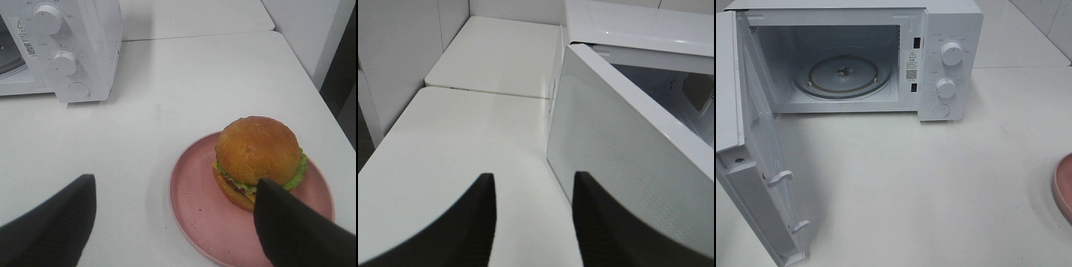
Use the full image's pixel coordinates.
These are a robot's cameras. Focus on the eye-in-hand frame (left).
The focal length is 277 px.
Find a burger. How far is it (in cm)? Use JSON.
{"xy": [258, 161], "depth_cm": 31.8}
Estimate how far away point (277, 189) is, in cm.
10.5
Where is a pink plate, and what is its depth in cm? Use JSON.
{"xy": [205, 217], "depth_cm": 36.6}
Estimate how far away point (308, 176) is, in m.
0.382
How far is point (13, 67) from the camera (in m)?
0.539
